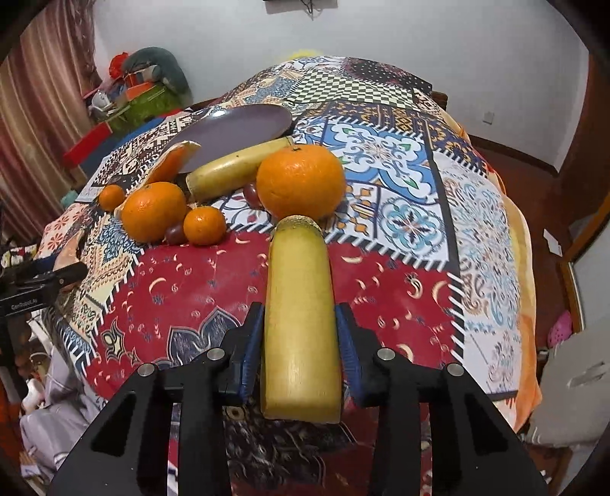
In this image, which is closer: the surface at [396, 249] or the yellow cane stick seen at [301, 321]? yellow cane stick seen at [301, 321]
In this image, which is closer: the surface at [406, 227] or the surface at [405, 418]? surface at [405, 418]
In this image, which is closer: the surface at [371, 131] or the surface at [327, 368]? surface at [327, 368]
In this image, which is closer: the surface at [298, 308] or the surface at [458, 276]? surface at [298, 308]
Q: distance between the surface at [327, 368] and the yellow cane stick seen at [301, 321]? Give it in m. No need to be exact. 0.02
